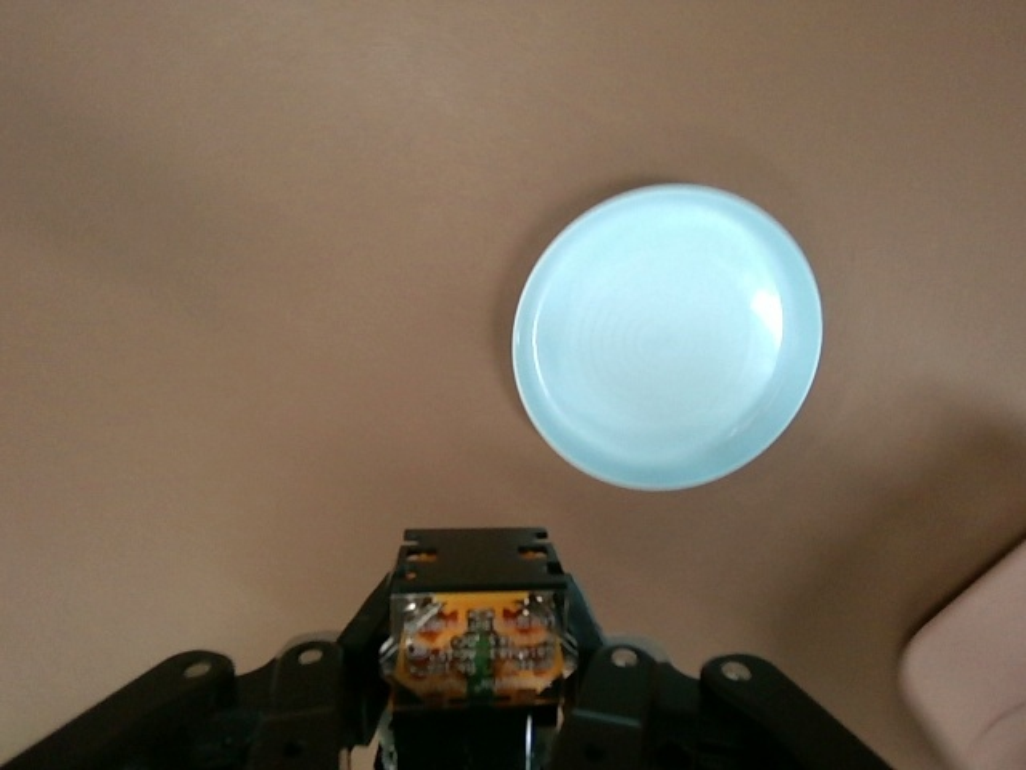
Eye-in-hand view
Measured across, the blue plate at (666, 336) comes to 19 cm.
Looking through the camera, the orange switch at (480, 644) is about 12 cm away.
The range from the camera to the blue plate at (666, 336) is 39 cm.
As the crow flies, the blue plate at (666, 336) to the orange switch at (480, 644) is 30 cm.
